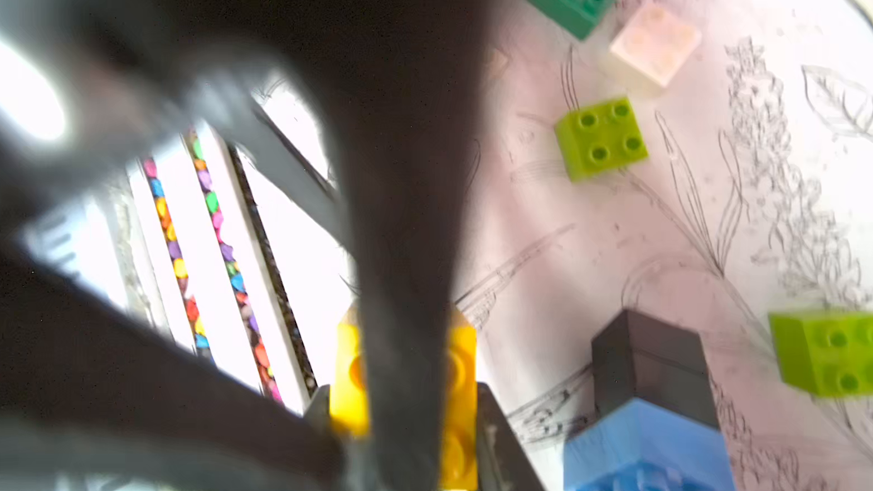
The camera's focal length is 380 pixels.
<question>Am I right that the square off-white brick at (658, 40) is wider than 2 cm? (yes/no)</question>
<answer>yes</answer>
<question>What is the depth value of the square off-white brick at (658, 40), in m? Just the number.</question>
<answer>0.185</answer>
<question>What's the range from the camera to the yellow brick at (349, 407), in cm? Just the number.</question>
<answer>8.0</answer>
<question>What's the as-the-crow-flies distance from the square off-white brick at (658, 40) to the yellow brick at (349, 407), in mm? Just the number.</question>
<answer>206</answer>
